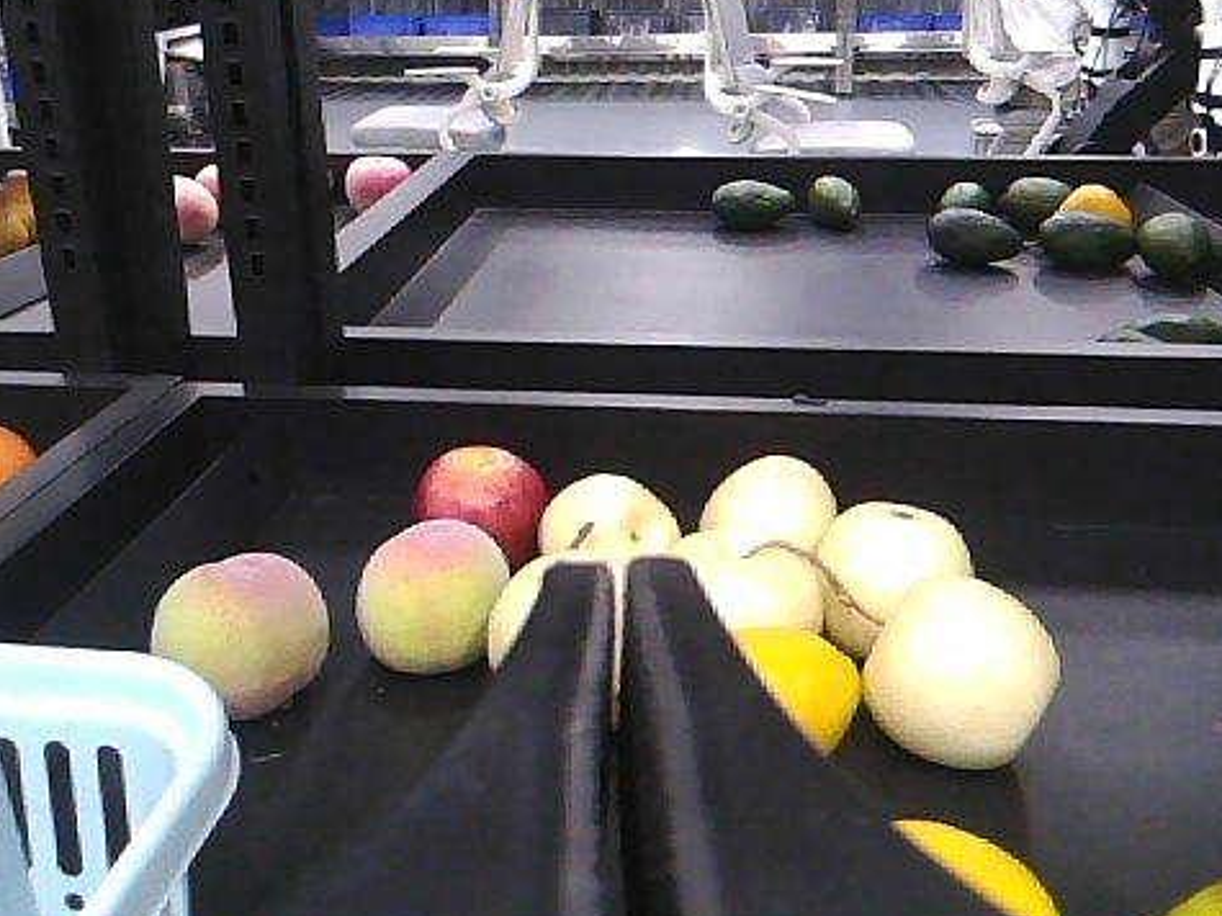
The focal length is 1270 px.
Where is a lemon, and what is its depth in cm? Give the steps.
Pixel: (806, 672)
Edge pixels: (768, 629), (849, 722)
Size in pixels = sqrt((849 - 768)**2 + (722 - 629)**2) = 123 px
Physical size ~ 5.0 cm
Depth = focal length * physical size / size in pixels = 1270 * 5.0 / 123 = 51.6 cm
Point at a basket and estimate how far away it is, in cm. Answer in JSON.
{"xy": [63, 780], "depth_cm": 38.1}
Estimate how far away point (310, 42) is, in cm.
84.7
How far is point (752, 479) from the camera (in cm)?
67.9
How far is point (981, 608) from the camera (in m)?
0.546
